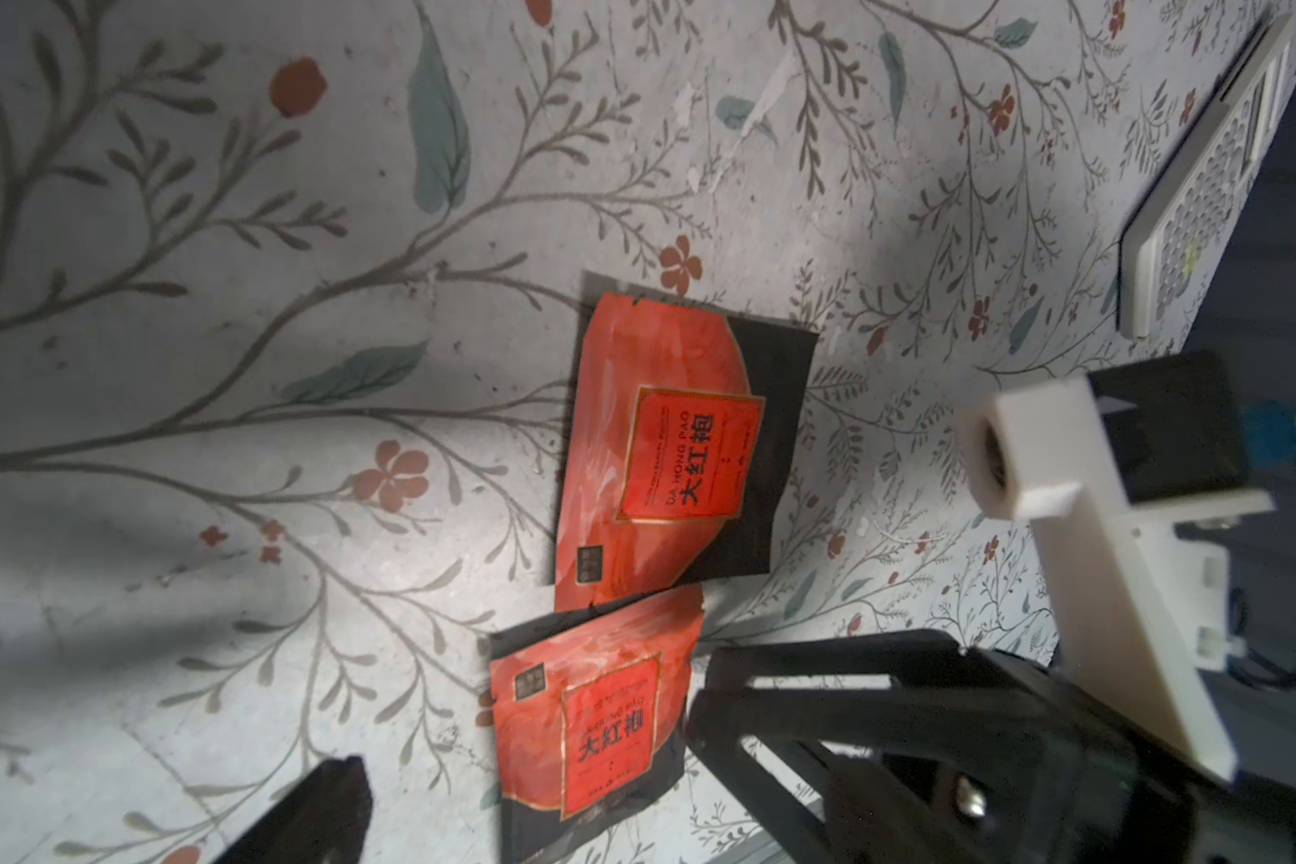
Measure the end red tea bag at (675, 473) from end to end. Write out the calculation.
Real size: about 7.9 cm
Endpoints: (654, 590), (705, 311)
Size in pixels = sqrt((705 - 654)^2 + (590 - 311)^2) = 284 px
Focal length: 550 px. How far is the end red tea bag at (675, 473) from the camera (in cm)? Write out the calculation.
Distance = focal length * real size / size in pixels = 550 * 7.9 / 284 = 15.3 cm
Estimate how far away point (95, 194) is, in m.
0.081
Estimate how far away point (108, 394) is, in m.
0.088
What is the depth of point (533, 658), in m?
0.153
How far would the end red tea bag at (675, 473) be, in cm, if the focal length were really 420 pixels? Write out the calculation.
Distance = focal length * real size / size in pixels = 420 * 7.9 / 284 = 11.7 cm
